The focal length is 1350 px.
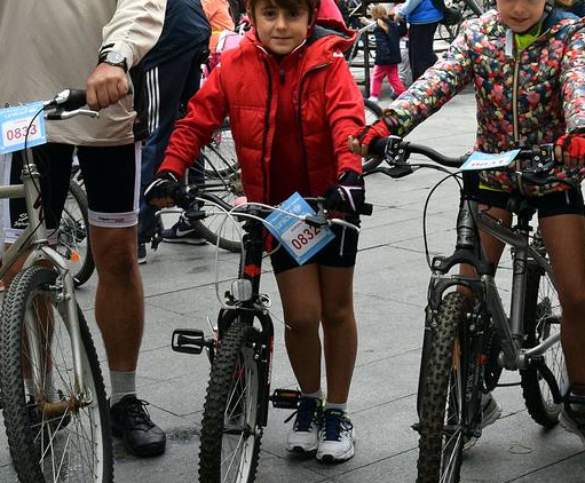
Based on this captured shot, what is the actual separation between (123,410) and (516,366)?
143 centimetres

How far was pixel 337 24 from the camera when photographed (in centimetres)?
560

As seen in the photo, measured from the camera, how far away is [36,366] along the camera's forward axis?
385cm

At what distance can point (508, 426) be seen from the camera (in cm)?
483

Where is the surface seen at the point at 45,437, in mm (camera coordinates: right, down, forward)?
(-686, 544, 3812)

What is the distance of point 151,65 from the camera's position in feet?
23.8

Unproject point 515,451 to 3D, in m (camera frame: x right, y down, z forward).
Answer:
(0.75, 0.71, 4.56)

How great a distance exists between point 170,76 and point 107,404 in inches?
146

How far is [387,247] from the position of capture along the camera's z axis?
26.3 ft

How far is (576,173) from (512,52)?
1.40 ft

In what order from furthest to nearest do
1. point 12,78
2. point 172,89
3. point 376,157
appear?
1. point 172,89
2. point 12,78
3. point 376,157

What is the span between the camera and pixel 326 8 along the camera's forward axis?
22.0ft

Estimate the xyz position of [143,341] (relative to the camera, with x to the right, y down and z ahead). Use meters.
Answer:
(-0.68, 0.46, 6.26)

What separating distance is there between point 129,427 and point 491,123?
1.63 meters

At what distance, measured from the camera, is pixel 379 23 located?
15379 millimetres

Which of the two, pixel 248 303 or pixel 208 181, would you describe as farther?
pixel 208 181

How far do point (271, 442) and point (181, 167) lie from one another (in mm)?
1220

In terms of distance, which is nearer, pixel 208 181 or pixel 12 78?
pixel 12 78

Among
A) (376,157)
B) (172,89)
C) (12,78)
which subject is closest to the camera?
(376,157)

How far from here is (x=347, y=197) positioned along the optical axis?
3792 mm

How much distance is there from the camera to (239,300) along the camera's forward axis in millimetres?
3964

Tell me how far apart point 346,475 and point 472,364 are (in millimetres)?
807

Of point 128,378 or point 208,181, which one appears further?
point 208,181
